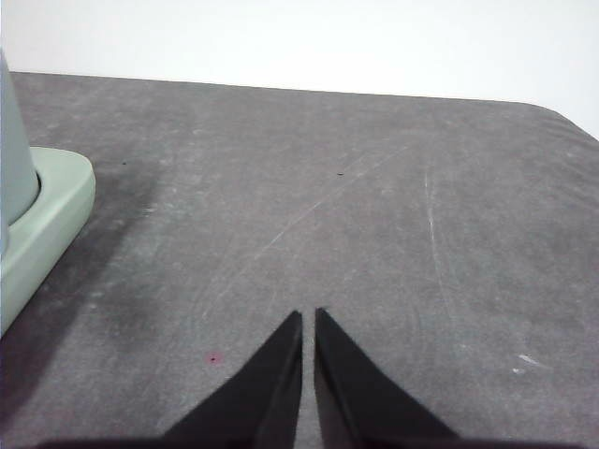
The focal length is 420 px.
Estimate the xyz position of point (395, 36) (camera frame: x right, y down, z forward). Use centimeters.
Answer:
(13.5, -28.5, 64.6)

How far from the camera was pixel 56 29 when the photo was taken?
62.8cm

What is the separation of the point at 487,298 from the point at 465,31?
0.495 m

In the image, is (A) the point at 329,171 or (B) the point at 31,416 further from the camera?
(A) the point at 329,171

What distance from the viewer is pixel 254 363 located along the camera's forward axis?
0.089 m

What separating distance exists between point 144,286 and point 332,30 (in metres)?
0.506

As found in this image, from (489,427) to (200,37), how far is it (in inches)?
24.58

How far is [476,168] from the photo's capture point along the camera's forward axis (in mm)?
487

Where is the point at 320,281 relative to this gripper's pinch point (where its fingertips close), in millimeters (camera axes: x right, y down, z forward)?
(9, 13, 186)

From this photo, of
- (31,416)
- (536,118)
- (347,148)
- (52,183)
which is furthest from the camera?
(536,118)

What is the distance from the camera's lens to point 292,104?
62.8cm

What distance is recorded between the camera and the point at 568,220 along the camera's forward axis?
1.336ft

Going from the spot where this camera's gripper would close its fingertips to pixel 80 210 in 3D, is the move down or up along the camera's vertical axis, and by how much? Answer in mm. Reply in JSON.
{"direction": "up", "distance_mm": 38}

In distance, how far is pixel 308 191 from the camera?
41.6cm

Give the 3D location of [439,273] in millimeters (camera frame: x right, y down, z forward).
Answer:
(102, 39, 326)

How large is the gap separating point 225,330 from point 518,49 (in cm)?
64.3

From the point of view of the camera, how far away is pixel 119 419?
0.213m

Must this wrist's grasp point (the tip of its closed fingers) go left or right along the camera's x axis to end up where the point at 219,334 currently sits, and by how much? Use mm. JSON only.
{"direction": "left", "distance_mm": 55}

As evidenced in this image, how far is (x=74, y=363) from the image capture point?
0.238 meters

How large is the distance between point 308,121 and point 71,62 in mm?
388

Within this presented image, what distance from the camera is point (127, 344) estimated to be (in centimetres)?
25.1

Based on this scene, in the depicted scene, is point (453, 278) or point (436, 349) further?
point (453, 278)

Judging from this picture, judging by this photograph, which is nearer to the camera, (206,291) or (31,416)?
(31,416)

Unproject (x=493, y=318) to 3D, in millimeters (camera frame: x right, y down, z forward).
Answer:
(128, 66, 292)

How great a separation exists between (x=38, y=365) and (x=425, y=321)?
23.4 cm

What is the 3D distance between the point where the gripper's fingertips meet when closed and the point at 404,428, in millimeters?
58

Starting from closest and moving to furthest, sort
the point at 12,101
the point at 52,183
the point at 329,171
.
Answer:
the point at 12,101, the point at 52,183, the point at 329,171
